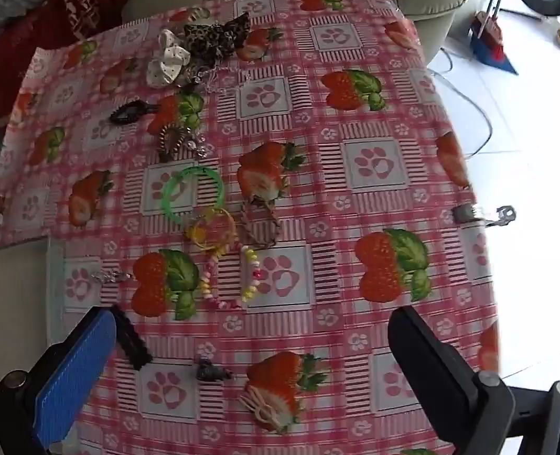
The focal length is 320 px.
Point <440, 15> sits 661 millimetres from the camera.
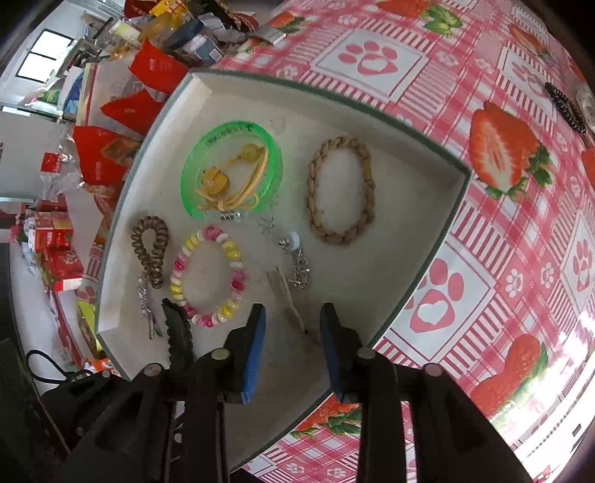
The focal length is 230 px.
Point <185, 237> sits 162 millimetres from the camera.
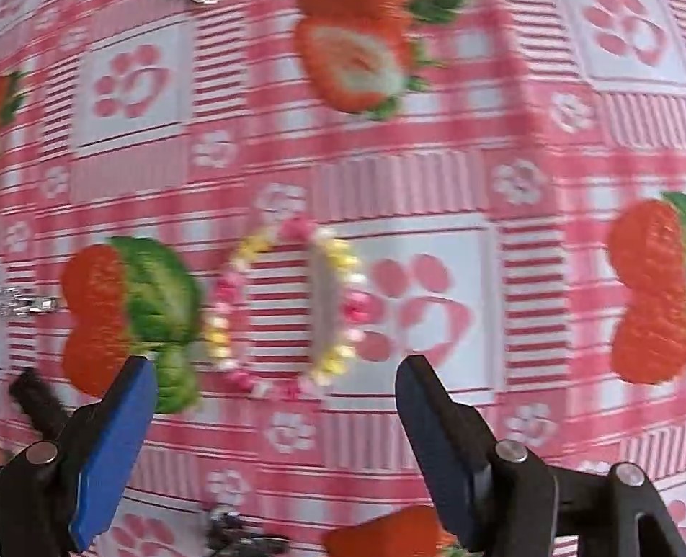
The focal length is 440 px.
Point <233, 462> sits 177 millimetres from the camera.
